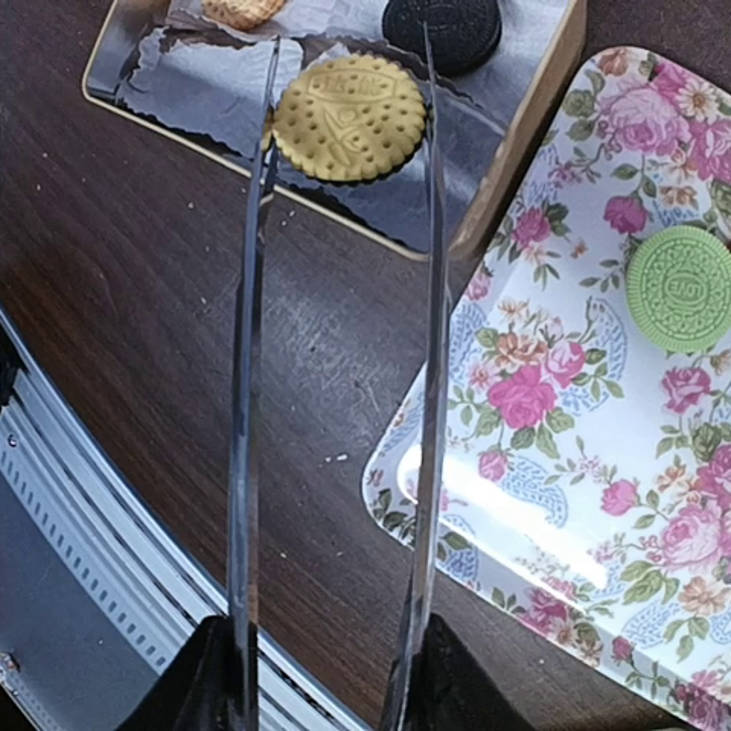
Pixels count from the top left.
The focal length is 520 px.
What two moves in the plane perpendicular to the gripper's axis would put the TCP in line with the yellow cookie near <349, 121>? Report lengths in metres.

right 0.008 metres, up 0.096 metres

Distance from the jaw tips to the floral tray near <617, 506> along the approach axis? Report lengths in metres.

0.075 metres

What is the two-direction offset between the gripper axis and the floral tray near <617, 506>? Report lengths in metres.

right 0.117 metres, down 0.035 metres

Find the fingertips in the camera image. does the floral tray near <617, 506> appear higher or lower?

higher

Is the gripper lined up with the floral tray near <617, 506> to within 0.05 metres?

nope

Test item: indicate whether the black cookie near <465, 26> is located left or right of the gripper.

right

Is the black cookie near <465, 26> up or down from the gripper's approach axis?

up

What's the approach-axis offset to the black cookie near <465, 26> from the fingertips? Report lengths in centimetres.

13.1 centimetres

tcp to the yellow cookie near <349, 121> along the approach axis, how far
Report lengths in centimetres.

10.1 centimetres

